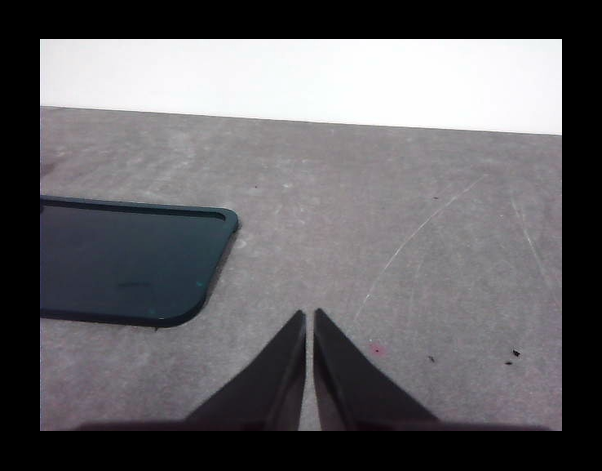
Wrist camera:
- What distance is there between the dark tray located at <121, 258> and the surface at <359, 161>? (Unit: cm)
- distance from the dark tray located at <121, 258> to the surface at <359, 161> is roughly 35.3 cm
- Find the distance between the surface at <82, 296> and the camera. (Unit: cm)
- From the lens, the surface at <82, 296> is about 28.7 cm away.
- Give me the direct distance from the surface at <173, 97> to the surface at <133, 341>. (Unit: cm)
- The distance separating the surface at <173, 97> and the surface at <133, 341> is roughly 56.1 cm.
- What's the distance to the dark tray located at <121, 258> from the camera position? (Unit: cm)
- Measured from the camera, the dark tray located at <121, 258> is 32.8 cm away.
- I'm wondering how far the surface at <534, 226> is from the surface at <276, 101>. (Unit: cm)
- A straight line from the surface at <276, 101> to the surface at <534, 226> would be 47.6 cm long.
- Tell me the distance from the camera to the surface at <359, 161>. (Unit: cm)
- The distance between the lens and the surface at <359, 161> is 54.9 cm.
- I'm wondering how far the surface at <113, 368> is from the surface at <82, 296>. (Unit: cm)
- Straight-line distance, the surface at <82, 296> to the surface at <113, 368>: 7.9 cm.
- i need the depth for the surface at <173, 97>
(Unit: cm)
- Looking through the camera, the surface at <173, 97> is about 69.2 cm away.
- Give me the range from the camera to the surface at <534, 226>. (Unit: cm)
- The distance between the lens and the surface at <534, 226> is 41.1 cm.
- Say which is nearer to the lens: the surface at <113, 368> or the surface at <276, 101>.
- Of the surface at <113, 368> and the surface at <276, 101>, the shallower in depth is the surface at <113, 368>.
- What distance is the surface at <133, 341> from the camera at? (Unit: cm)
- The camera's distance to the surface at <133, 341> comes out to 25.7 cm.
